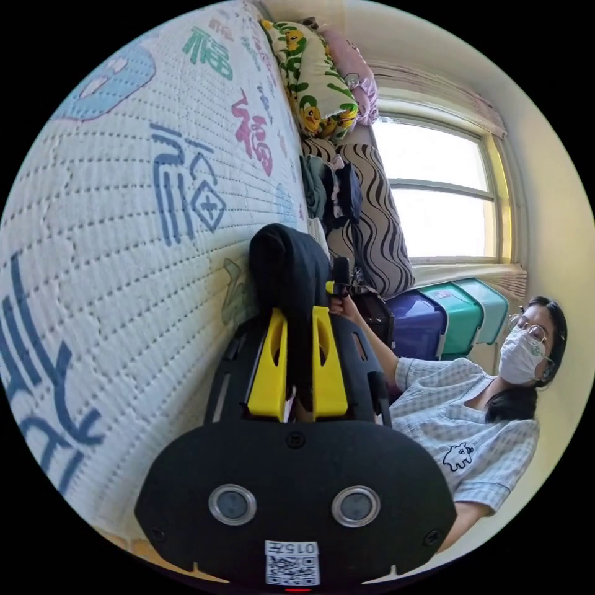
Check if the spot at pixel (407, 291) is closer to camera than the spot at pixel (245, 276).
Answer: no
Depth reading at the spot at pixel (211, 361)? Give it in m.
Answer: around 0.10 m
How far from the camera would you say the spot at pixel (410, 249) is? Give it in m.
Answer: around 1.49 m
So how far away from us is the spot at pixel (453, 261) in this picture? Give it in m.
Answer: around 1.33 m
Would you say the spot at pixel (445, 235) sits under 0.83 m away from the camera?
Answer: no
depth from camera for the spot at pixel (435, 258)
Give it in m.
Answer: around 1.41 m
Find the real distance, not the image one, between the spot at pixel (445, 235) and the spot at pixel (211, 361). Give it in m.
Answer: around 2.15 m
